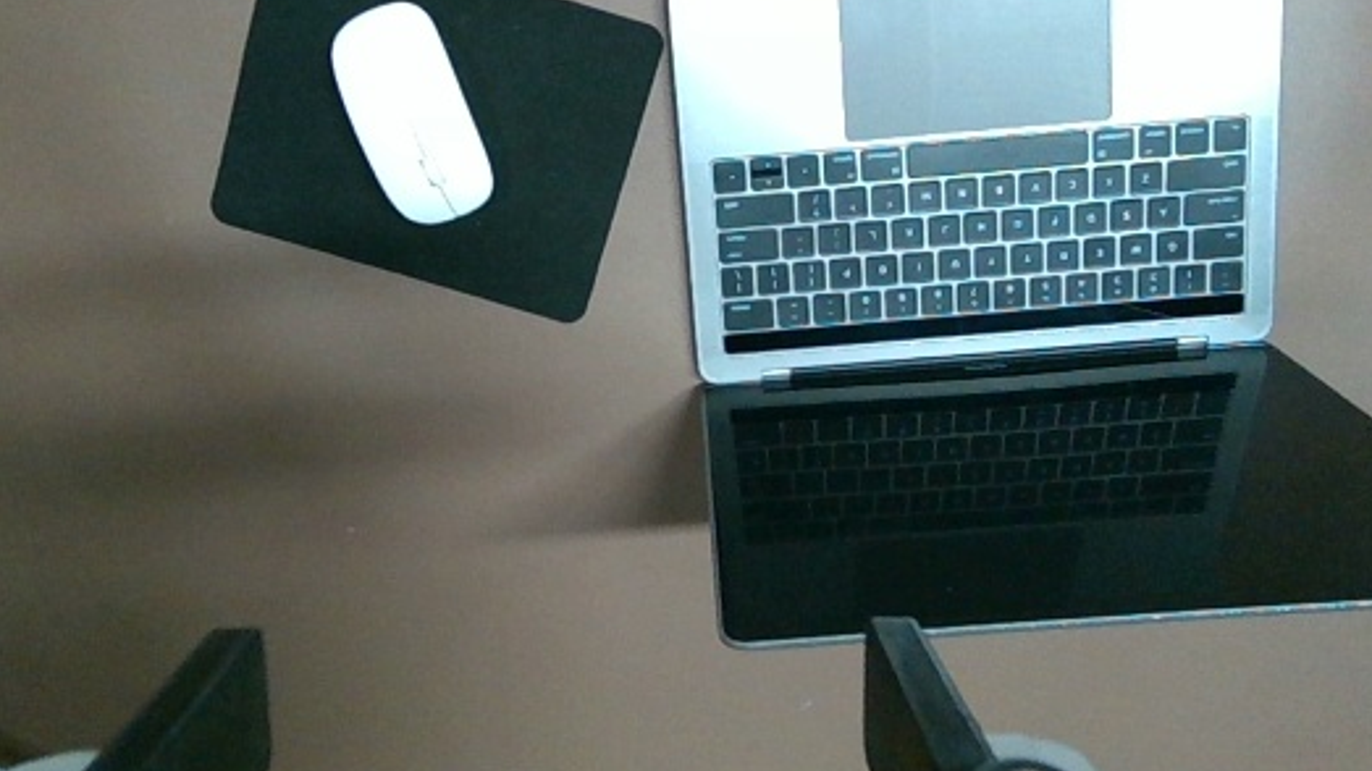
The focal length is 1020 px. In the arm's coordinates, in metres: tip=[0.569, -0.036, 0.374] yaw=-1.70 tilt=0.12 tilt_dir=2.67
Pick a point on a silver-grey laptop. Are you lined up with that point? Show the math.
Silver-grey laptop: pixel (961, 158)
Spot straight below the gripper: (645, 235)
Gap right in the image ~ 0.160 m
Gap up in the image ~ 0.038 m
Image right, in the arm's axes = (cos(yaw), sin(yaw)) = (cos(-1.70), sin(-1.70)) = (-0.129, -0.992)
Image up, in the arm's axes = (-sin(yaw), cos(yaw)) = (0.992, -0.129)
Move = gap right * image right + gap up * image up = 0.160 * (-0.129, -0.992) + 0.038 * (0.992, -0.129) = (0.017, -0.164) m
Goal = tip + move = (0.569, -0.036) + (0.017, -0.164) = (0.586, -0.200) m
Length of the move = sqrt(0.017**2 + (-0.164)**2) = 0.165 m
Lined up (within 0.02 m)? 0.165 >= 0.02, so no
